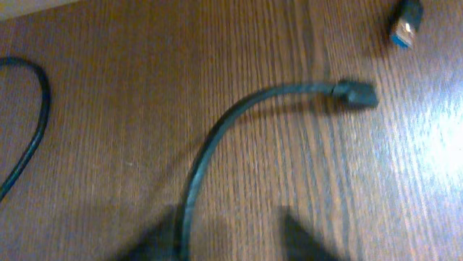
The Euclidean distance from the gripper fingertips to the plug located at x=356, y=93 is 4in.
